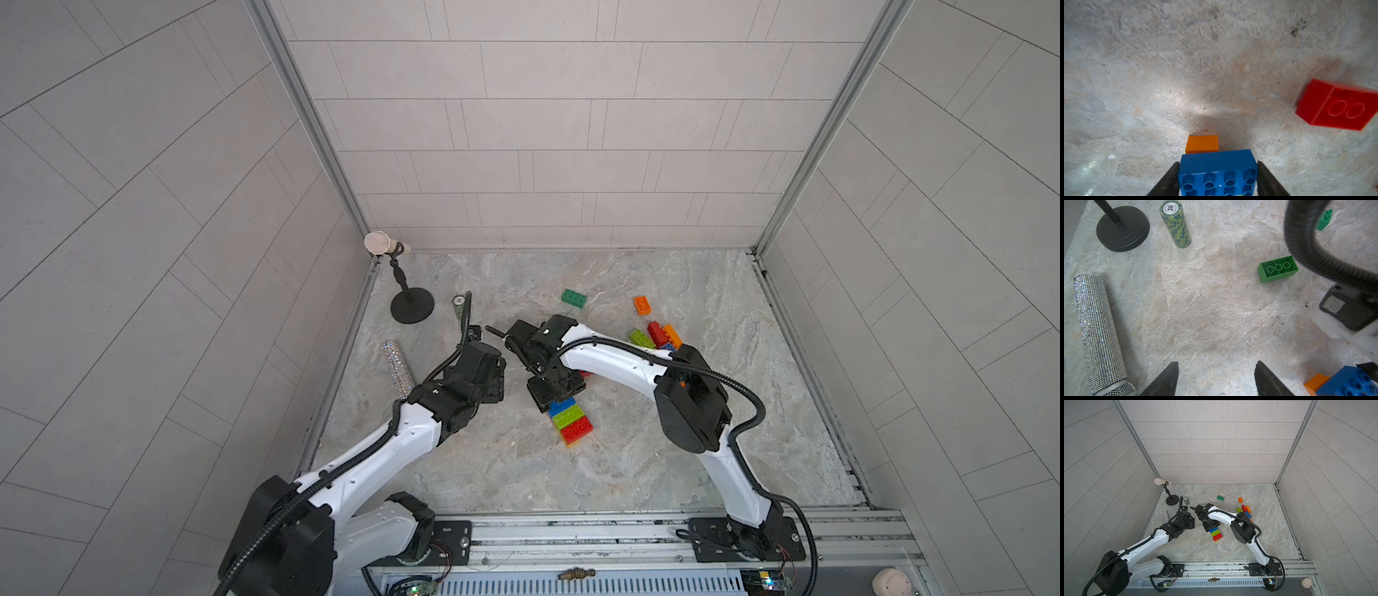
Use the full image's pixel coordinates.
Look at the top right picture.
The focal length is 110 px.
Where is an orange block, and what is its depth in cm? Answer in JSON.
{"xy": [1202, 144], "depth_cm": 10.9}
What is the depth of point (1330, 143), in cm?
13.1
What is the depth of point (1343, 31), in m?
0.084
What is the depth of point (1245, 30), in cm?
8.3
